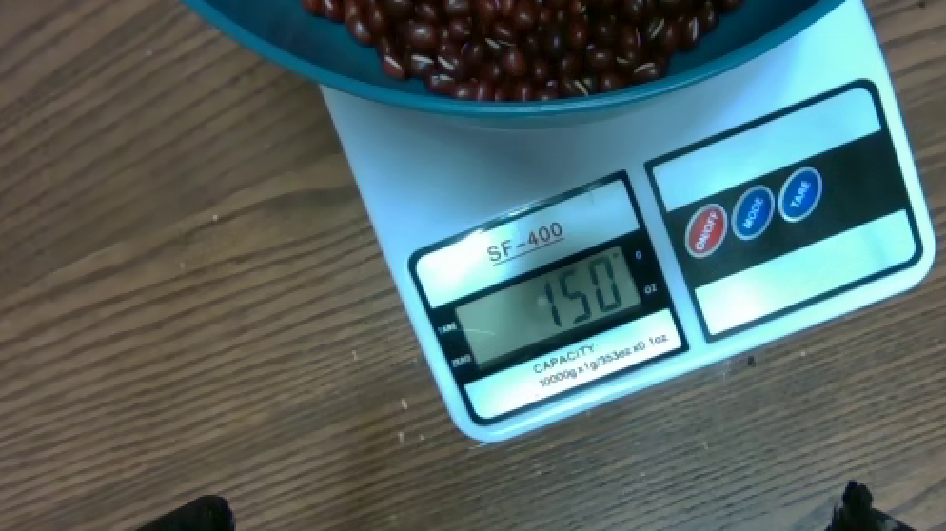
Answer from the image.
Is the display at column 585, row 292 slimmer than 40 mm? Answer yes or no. Yes.
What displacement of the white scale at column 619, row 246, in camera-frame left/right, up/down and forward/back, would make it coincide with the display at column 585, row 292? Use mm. Left 10 mm; down 13 mm; forward 2 mm.
